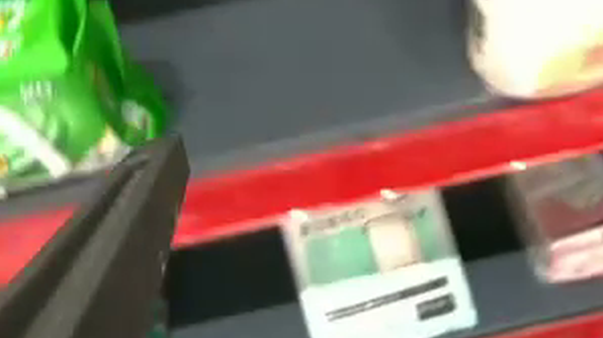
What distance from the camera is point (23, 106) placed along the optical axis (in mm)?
338

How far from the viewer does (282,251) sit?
31.32 inches

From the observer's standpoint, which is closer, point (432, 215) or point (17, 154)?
point (17, 154)

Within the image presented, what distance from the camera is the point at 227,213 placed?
0.40 metres

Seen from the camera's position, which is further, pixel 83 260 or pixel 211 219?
pixel 211 219

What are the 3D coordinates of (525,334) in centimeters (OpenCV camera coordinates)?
(24.2, 17.9, 69.0)

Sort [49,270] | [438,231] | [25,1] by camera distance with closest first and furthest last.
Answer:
[49,270] < [25,1] < [438,231]

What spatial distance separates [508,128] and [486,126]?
0.01 meters

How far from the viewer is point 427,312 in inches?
27.01

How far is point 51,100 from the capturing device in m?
0.34

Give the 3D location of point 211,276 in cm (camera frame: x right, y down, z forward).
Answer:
(-10.0, 12.5, 79.3)

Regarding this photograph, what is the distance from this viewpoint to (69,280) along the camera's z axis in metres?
0.10

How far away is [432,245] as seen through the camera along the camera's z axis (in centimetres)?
69.1

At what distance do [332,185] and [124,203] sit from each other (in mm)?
284

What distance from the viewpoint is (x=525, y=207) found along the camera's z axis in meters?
0.74

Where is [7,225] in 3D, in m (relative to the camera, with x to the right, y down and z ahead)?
(-0.162, 0.032, 0.398)

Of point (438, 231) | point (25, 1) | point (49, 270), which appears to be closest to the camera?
point (49, 270)

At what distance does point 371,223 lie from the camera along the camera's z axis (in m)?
0.69

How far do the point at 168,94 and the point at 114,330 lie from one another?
0.34 metres

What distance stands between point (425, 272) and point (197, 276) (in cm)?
27.2

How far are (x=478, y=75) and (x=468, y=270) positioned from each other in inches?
15.93

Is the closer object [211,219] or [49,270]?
[49,270]

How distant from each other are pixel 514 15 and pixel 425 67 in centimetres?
9.0
